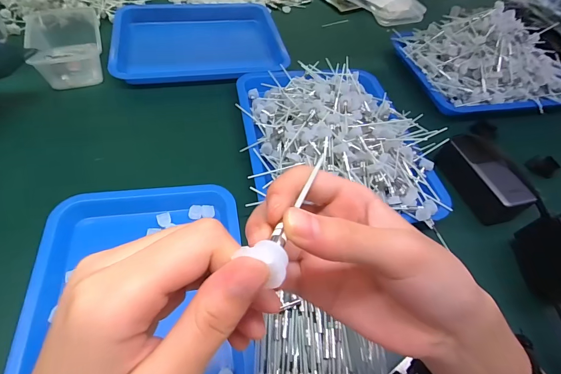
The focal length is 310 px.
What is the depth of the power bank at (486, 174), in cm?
46.3
